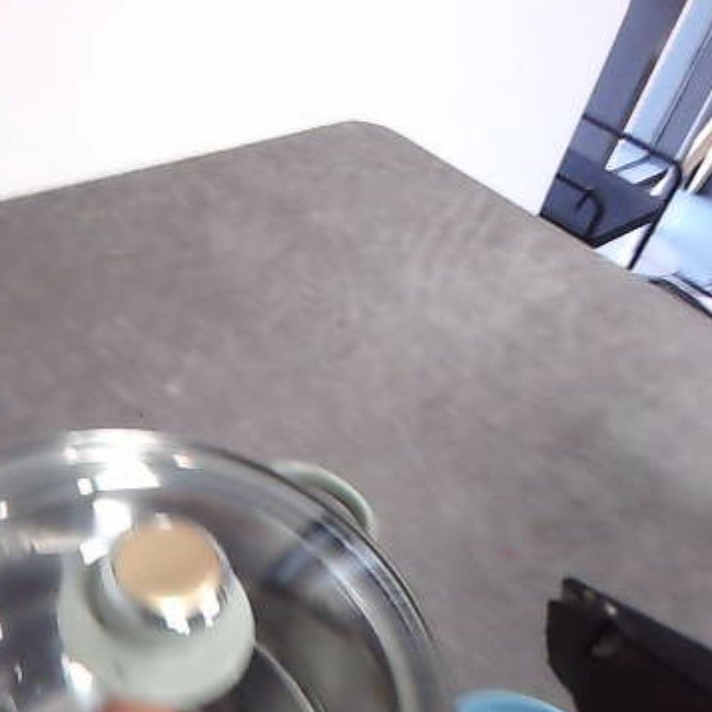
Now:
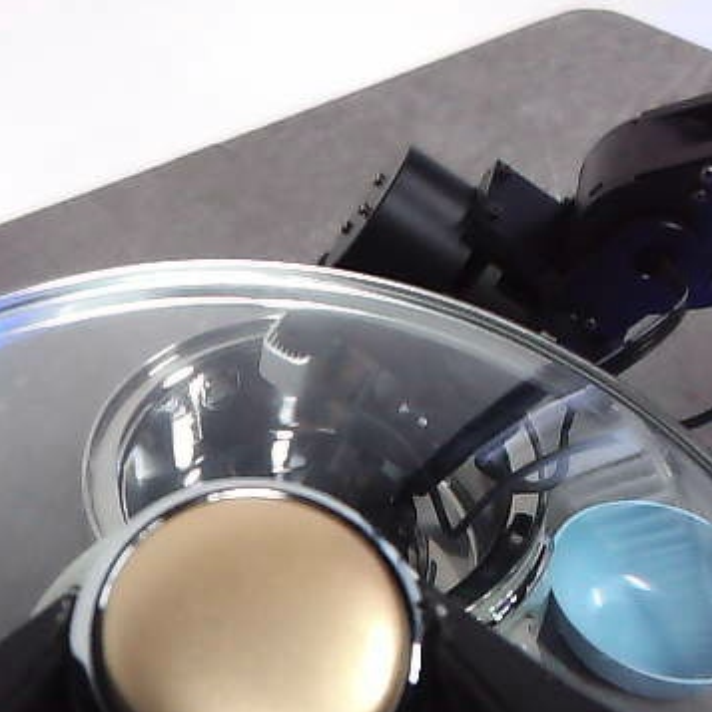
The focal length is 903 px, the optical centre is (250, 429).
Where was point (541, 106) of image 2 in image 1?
[331, 215]
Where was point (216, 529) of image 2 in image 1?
moved
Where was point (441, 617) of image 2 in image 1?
on the gripper
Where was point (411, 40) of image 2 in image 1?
[200, 126]
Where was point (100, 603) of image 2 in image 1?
moved
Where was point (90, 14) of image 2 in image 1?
out of view
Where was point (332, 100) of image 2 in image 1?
[113, 176]
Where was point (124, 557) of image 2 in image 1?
moved
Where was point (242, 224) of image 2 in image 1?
[11, 307]
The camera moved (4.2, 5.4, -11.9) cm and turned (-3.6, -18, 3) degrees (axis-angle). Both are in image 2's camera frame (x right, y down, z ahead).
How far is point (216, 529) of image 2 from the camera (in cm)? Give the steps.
Same point in image 1: it moved, so can't triangulate
Estimated depth ≈ 11.0 cm
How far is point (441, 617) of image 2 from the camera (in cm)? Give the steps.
Same point in image 1: it moves with the camera, so can't triangulate
Estimated depth ≈ 11.5 cm
